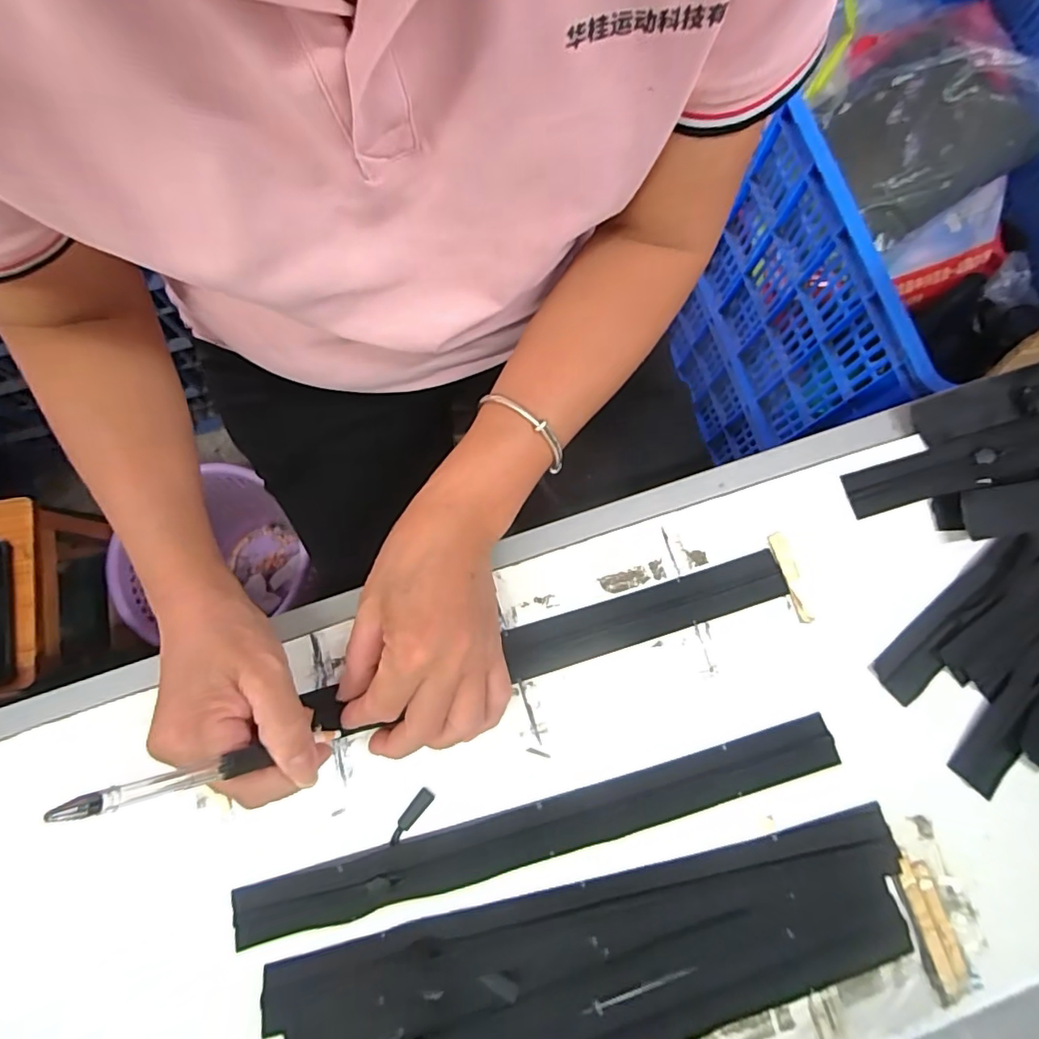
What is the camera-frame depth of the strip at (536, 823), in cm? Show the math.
Edges: (235, 922), (833, 743)
Actual size across the line of sight ≈ 35.8 cm
Size in pixels = sqrt((833 - 235)^2 + (922 - 743)^2) = 624 px
Focal length ≈ 550 px
Distance from the camera = focal length * actual size / size in pixels = 550 * 35.8 / 624 = 31.6 cm
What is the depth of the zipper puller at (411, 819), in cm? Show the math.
Edges: (431, 789), (389, 843)
Actual size across the line of sight ≈ 3.9 cm
Size in pixels = sqrt((431 - 389)^2 + (843 - 789)^2) = 68 px
Distance from the camera = focal length * actual size / size in pixels = 550 * 3.9 / 68 = 31.5 cm
